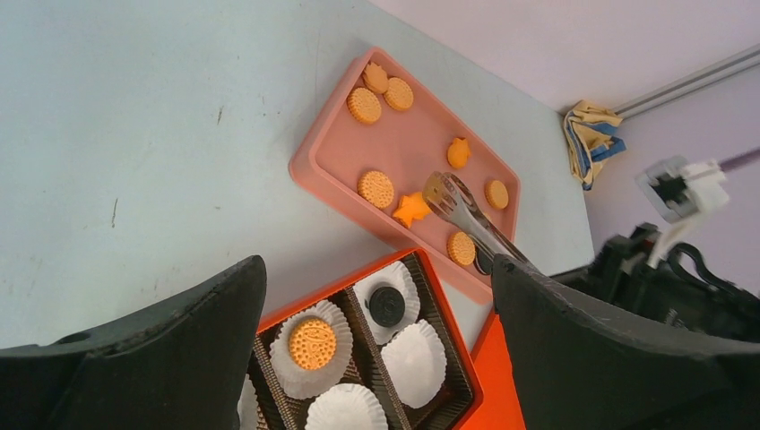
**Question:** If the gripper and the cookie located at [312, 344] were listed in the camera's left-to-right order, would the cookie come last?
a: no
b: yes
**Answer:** a

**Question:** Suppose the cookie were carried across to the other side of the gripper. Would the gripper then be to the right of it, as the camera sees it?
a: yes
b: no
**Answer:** b

